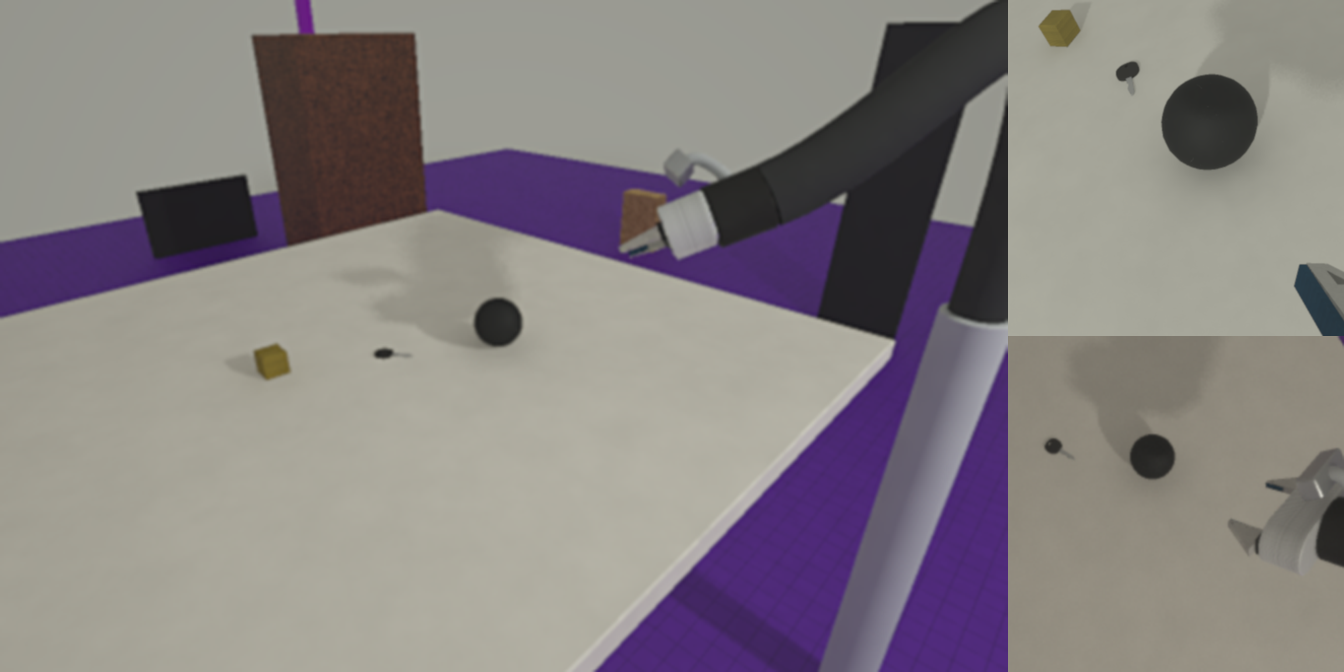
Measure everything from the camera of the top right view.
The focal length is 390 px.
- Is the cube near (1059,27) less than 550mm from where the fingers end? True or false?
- true
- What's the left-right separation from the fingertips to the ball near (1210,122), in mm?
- 51mm to the right
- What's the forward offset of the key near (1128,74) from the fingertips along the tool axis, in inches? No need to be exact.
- 13in
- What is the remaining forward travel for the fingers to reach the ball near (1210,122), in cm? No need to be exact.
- 16cm
